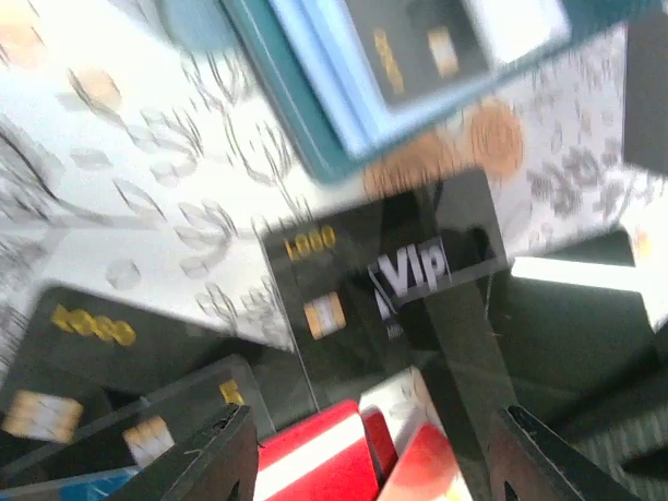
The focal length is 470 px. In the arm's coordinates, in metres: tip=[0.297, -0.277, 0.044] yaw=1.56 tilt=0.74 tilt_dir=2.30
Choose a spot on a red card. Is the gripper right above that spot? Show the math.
Red card: pixel (318, 477)
Going straight down, the gripper lands at: (298, 394)
Offset right in the picture: about 0.005 m
Offset up in the picture: about -0.023 m
Picture right, in the arm's axes = (cos(yaw), sin(yaw)) = (cos(1.56), sin(1.56)) = (0.011, 1.000)
Picture up, in the arm's axes = (-sin(yaw), cos(yaw)) = (-1.000, 0.011)
Move = offset right * picture right + offset up * picture up = 0.005 * (0.011, 1.000) + (-0.023) * (-1.000, 0.011) = (0.023, 0.005) m
Target = tip + move = (0.297, -0.277) + (0.023, 0.005) = (0.320, -0.272) m
Length of the move = sqrt(0.023^2 + 0.005^2) = 0.024 m
Lined up (within 0.02 m)? 0.024 >= 0.02, so no
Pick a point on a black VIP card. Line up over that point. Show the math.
Black VIP card: pixel (420, 43)
Going straight down, the gripper lands at: (298, 394)
Offset right in the picture: about 0.033 m
Offset up in the picture: about 0.097 m
Picture right, in the arm's axes = (cos(yaw), sin(yaw)) = (cos(1.56), sin(1.56)) = (0.011, 1.000)
Picture up, in the arm's axes = (-sin(yaw), cos(yaw)) = (-1.000, 0.011)
Move = offset right * picture right + offset up * picture up = 0.033 * (0.011, 1.000) + 0.097 * (-1.000, 0.011) = (-0.097, 0.034) m
Target = tip + move = (0.297, -0.277) + (-0.097, 0.034) = (0.200, -0.243) m
Length of the move = sqrt((-0.097)^2 + 0.034^2) = 0.103 m
Lined up before moving (within 0.02 m)? 0.103 >= 0.02, so no
